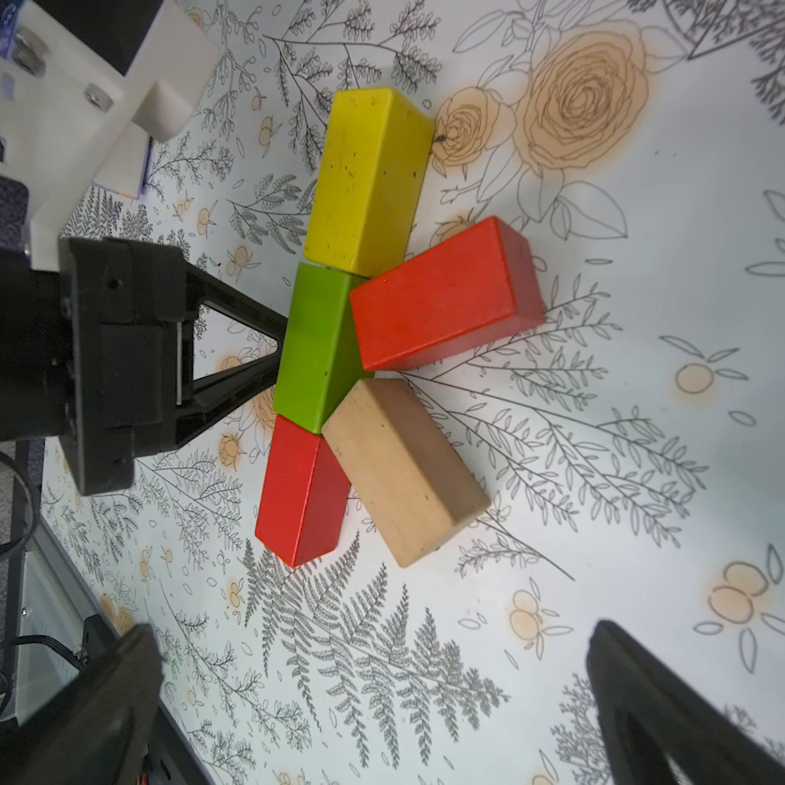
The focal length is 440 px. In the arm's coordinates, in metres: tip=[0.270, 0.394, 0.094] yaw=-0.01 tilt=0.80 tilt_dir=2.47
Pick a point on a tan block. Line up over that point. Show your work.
Tan block: pixel (420, 494)
Spot straight below the gripper: (514, 545)
Error right in the picture ≈ -0.021 m
Error up in the picture ≈ 0.019 m
Picture right, in the arm's axes = (cos(yaw), sin(yaw)) = (cos(-0.01), sin(-0.01)) = (1.000, -0.010)
Picture up, in the arm's axes = (-sin(yaw), cos(yaw)) = (0.010, 1.000)
Move = error right * picture right + error up * picture up = -0.021 * (1.000, -0.010) + 0.019 * (0.010, 1.000) = (-0.021, 0.019) m
Target = tip + move = (0.270, 0.394) + (-0.021, 0.019) = (0.249, 0.413) m
Length of the move = sqrt((-0.021)^2 + 0.019^2) = 0.028 m
Already lined up (within 0.02 m)? 0.028 >= 0.02, so no
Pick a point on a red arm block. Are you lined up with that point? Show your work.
Red arm block: pixel (307, 483)
Spot straight below the gripper: (514, 545)
Error right in the picture ≈ -0.075 m
Error up in the picture ≈ 0.016 m
Picture right, in the arm's axes = (cos(yaw), sin(yaw)) = (cos(-0.01), sin(-0.01)) = (1.000, -0.010)
Picture up, in the arm's axes = (-sin(yaw), cos(yaw)) = (0.010, 1.000)
Move = error right * picture right + error up * picture up = -0.075 * (1.000, -0.010) + 0.016 * (0.010, 1.000) = (-0.075, 0.017) m
Target = tip + move = (0.270, 0.394) + (-0.075, 0.017) = (0.195, 0.411) m
Length of the move = sqrt((-0.075)^2 + 0.017^2) = 0.077 m
Lined up (within 0.02 m)? 0.077 >= 0.02, so no
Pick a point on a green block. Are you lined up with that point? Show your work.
Green block: pixel (320, 366)
Spot straight below the gripper: (514, 545)
Error right in the picture ≈ -0.067 m
Error up in the picture ≈ 0.061 m
Picture right, in the arm's axes = (cos(yaw), sin(yaw)) = (cos(-0.01), sin(-0.01)) = (1.000, -0.010)
Picture up, in the arm's axes = (-sin(yaw), cos(yaw)) = (0.010, 1.000)
Move = error right * picture right + error up * picture up = -0.067 * (1.000, -0.010) + 0.061 * (0.010, 1.000) = (-0.066, 0.062) m
Target = tip + move = (0.270, 0.394) + (-0.066, 0.062) = (0.204, 0.456) m
Length of the move = sqrt((-0.066)^2 + 0.062^2) = 0.091 m
Lined up (within 0.02 m)? 0.091 >= 0.02, so no
